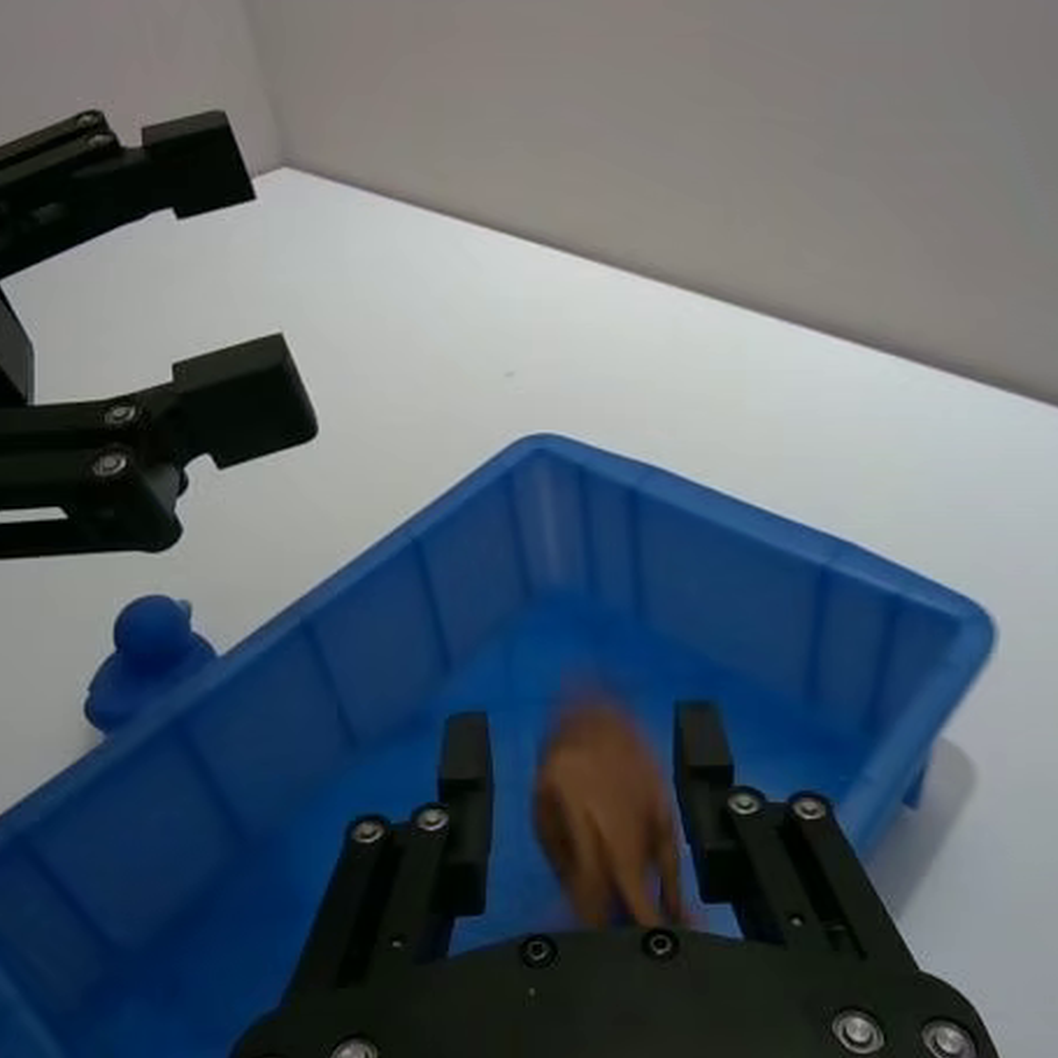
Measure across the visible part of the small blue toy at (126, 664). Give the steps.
True size: about 4.7 cm
Endpoints: (86, 694), (191, 617)
Apparent size = sqrt((191 - 86)^2 + (694 - 617)^2) = 130 px
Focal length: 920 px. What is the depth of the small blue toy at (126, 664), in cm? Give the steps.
Depth = focal length * true size / apparent size = 920 * 4.7 / 130 = 33.3 cm
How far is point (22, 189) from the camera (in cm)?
18.1
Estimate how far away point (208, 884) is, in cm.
28.5
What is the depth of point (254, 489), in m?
0.461
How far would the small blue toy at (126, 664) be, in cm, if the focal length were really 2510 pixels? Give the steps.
Depth = focal length * true size / apparent size = 2510 * 4.7 / 130 = 90.7 cm
